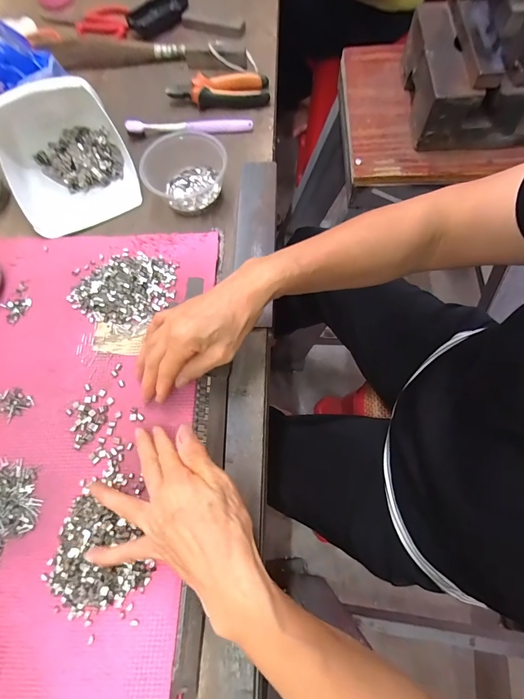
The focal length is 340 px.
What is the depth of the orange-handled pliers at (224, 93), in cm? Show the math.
Edge pixels: (165, 91), (268, 90)
Real size across the line of sight ≈ 15.4 cm
Size in pixels = √((268 - 165)² + (91 - 90)²) = 103 px
Depth = focal length × real size / size in pixels = 340 × 15.4 / 103 = 50.8 cm
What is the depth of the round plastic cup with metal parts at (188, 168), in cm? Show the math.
Edge pixels: (139, 168), (226, 168)
Real size across the line of sight ≈ 11.3 cm
Size in pixels = 226 - 139 = 87 px
Depth = focal length × real size / size in pixels = 340 × 11.3 / 87 = 44.2 cm
